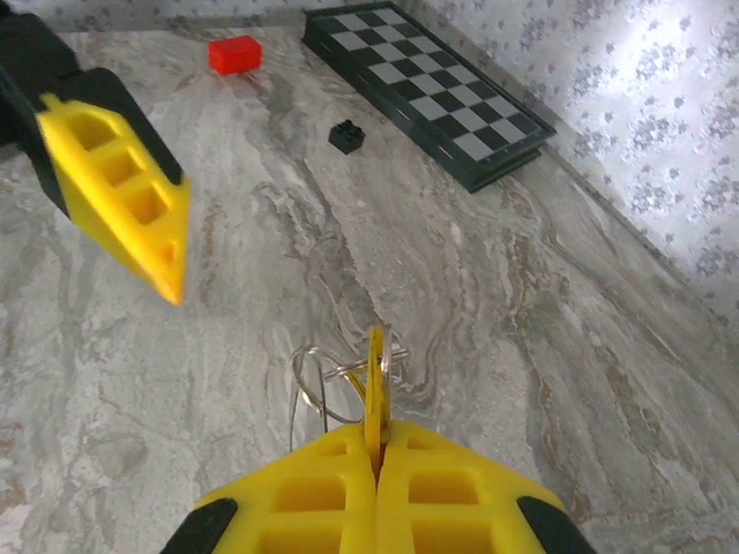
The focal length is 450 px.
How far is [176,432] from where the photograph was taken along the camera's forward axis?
0.32 m

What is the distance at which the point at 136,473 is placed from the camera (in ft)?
0.97

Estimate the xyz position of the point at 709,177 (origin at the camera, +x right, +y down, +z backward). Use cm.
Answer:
(41.6, -12.4, -54.9)

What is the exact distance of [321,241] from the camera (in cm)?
45.4

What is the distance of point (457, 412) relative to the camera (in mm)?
385

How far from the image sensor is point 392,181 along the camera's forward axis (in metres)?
0.54

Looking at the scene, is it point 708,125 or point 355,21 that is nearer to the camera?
point 708,125

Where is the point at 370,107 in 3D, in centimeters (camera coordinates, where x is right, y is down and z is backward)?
(-0.1, -23.1, -61.4)

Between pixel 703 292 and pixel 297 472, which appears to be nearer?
pixel 297 472

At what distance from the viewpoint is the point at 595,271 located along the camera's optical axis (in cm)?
54.5

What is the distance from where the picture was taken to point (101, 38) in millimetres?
543

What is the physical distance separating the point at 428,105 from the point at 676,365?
42.1cm

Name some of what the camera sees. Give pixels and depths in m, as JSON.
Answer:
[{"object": "bench", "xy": [554, 346], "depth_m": 0.457}]

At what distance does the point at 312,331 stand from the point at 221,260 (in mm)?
107

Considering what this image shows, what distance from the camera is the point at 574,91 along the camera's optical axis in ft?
2.12

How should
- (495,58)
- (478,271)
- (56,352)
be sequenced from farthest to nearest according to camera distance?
(495,58) > (478,271) > (56,352)

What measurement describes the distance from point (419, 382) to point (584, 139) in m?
0.48

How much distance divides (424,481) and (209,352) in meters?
0.32
